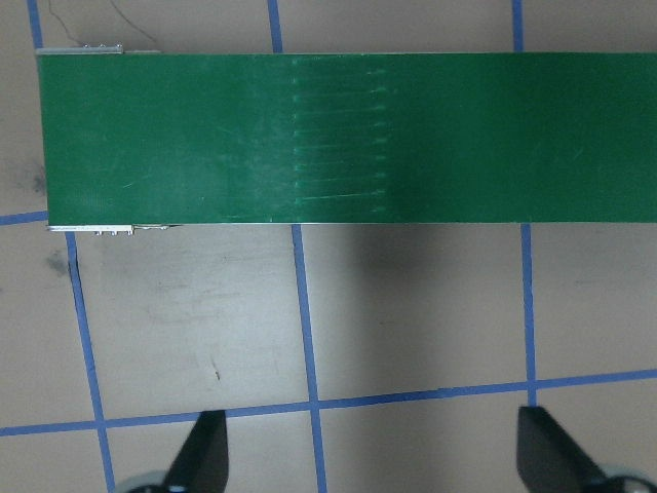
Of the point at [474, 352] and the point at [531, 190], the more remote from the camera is the point at [474, 352].
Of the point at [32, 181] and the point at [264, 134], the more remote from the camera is the point at [32, 181].
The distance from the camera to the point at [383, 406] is 52.9 cm.
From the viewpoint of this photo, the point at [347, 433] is 53.3 cm away.
